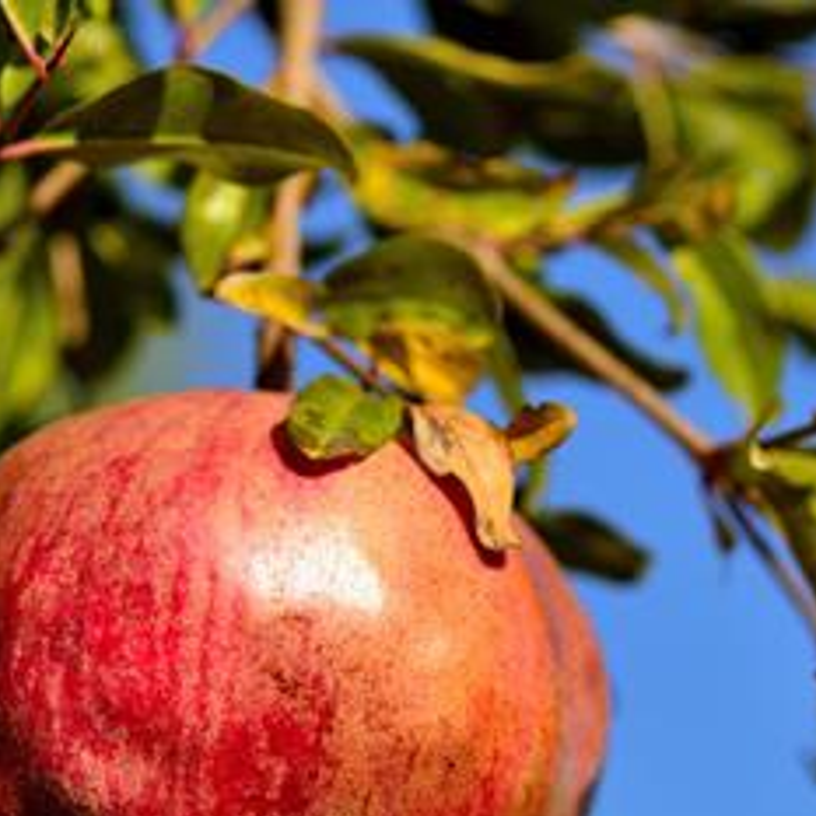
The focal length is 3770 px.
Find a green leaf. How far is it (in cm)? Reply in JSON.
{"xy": [197, 127], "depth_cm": 46.7}
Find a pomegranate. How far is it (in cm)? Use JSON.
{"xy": [229, 733], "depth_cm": 43.9}
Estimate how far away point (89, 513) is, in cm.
44.7
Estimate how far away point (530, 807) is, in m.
0.462
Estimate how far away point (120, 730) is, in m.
0.441
